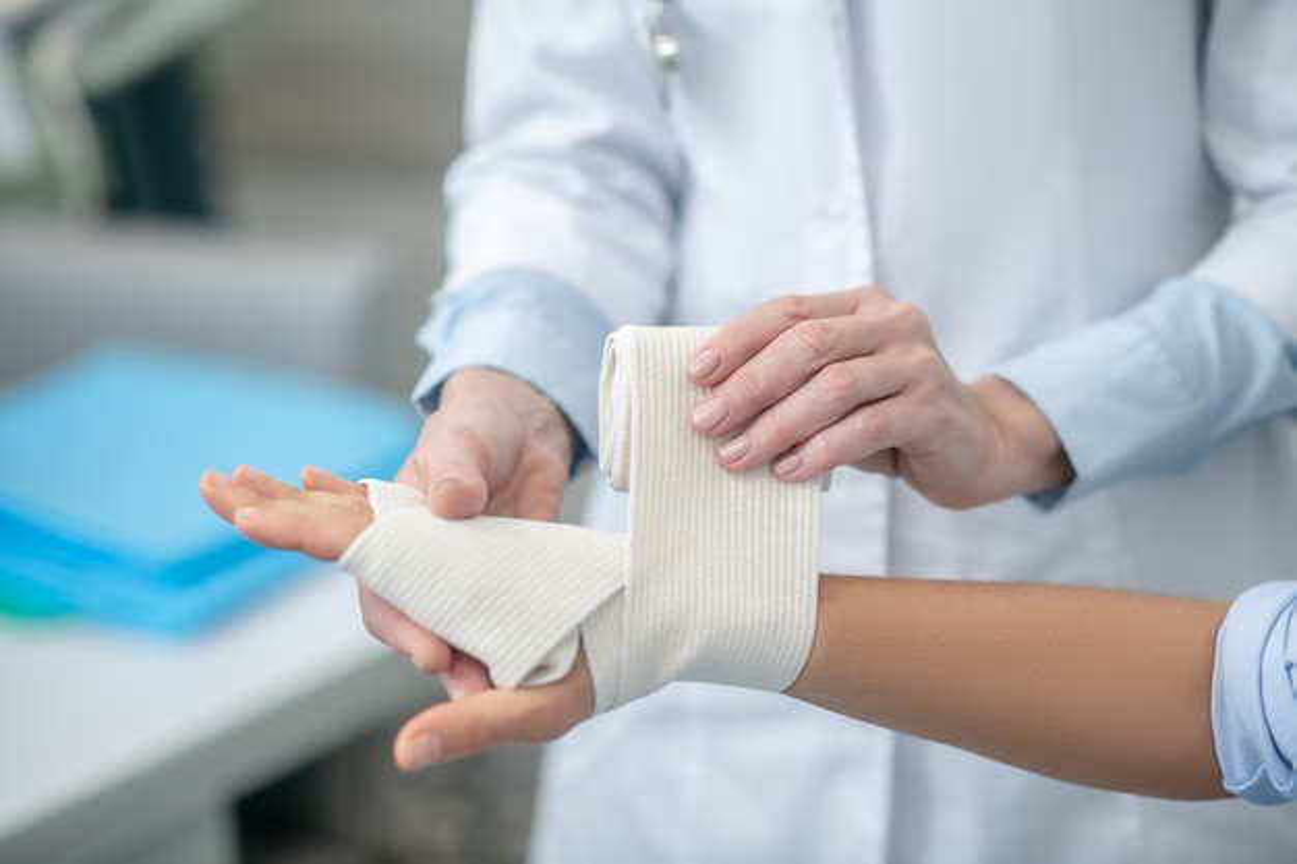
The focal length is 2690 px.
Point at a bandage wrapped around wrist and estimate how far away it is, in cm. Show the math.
Location: (612, 585)
Endpoints: (347, 568), (815, 535)
Size in pixels = sqrt((815 - 347)^2 + (568 - 535)^2) = 469 px
Physical size ≈ 19.0 cm
Depth = focal length * physical size / size in pixels = 2690 * 19.0 / 469 = 109.0 cm
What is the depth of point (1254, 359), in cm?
125.3
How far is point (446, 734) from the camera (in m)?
0.988
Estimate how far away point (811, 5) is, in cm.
126.7
